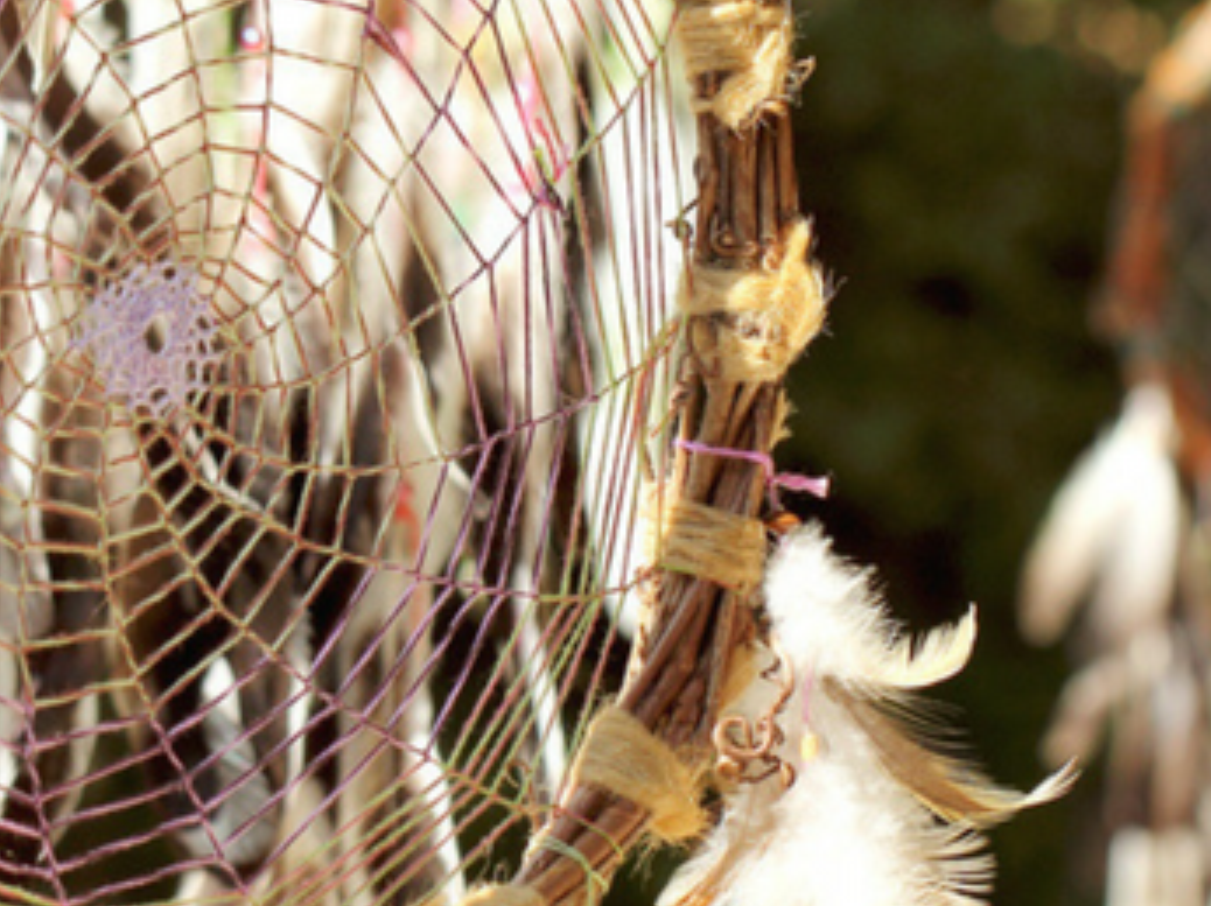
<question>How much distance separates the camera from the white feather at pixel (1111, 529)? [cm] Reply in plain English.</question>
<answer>Looks like 92.1 centimetres.</answer>
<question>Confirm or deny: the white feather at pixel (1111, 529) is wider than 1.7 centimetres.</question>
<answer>yes</answer>
